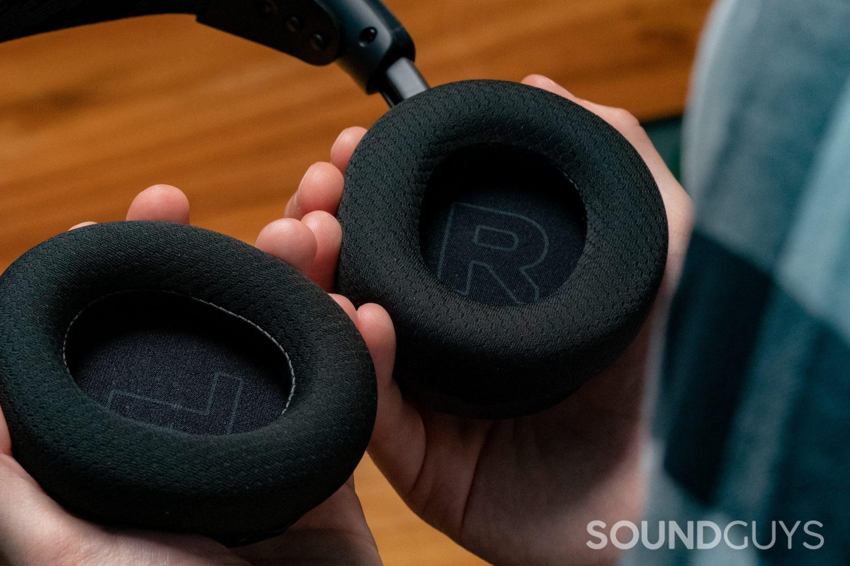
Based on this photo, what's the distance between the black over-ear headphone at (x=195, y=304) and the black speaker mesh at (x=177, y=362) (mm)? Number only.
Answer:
15
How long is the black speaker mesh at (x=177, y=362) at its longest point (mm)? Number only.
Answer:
52
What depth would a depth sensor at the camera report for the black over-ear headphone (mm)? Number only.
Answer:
343
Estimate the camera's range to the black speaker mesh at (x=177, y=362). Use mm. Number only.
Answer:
337
